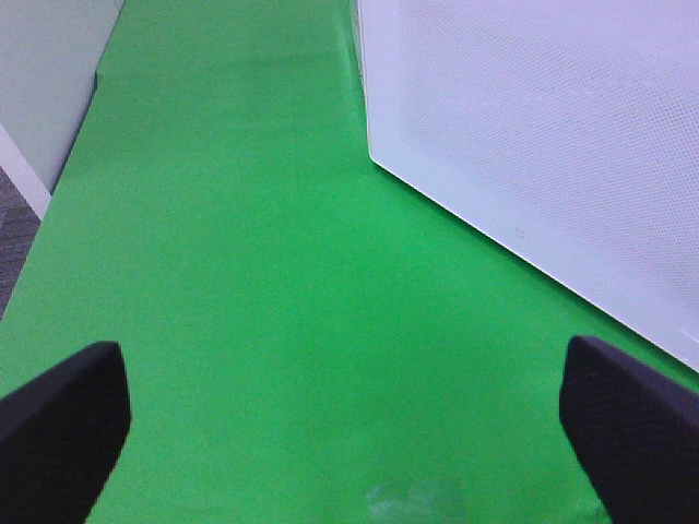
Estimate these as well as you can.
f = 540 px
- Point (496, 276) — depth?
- Somewhere near 45.0 centimeters.
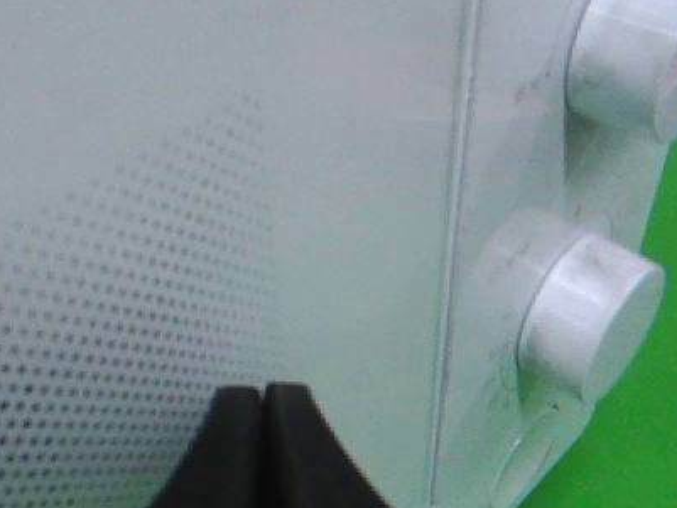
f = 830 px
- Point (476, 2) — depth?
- Somewhere near 14.4 centimeters.
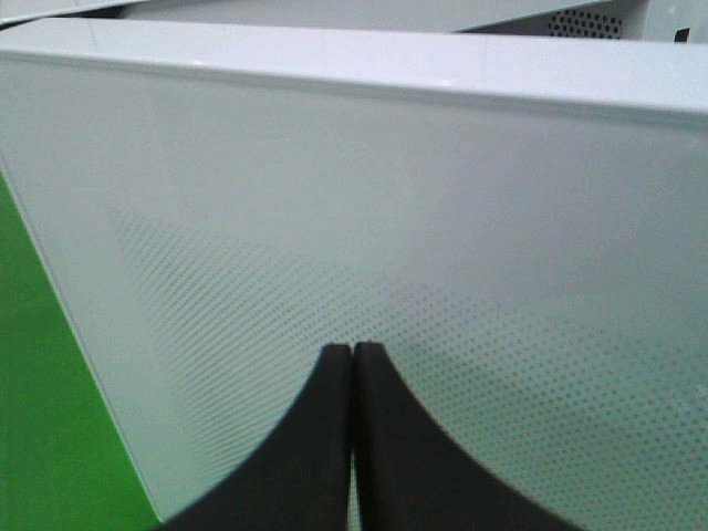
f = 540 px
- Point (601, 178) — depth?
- Somewhere near 10.1 centimeters.
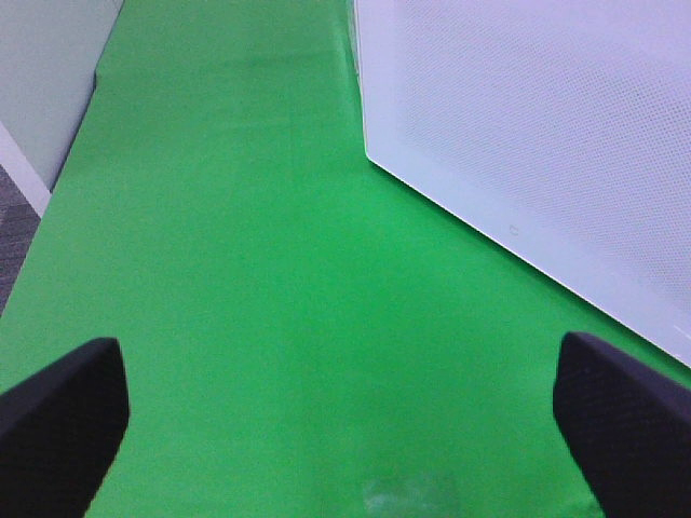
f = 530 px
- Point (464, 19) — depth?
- Somewhere near 36.0 centimeters.
